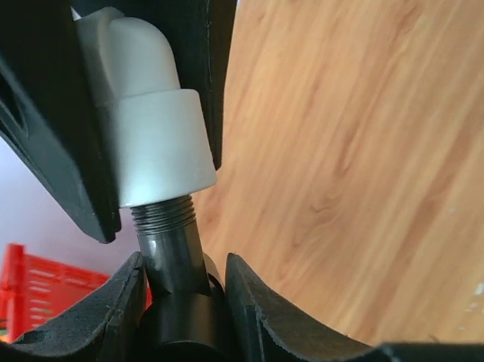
**With pixel columns counted from the left edge, is the white elbow fitting's column minus the centre column negative or positive?
A: positive
B: negative**
B

**Of the right or left border of the picture, which does the white elbow fitting sit away from?
A: left
B: right**
B

